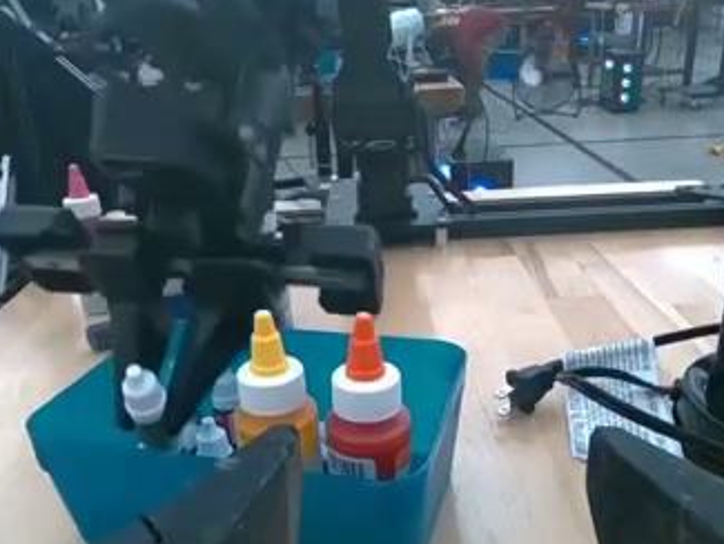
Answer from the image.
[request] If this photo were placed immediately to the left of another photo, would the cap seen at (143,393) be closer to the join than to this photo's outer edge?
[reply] no
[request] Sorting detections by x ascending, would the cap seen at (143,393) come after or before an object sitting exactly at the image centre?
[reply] before
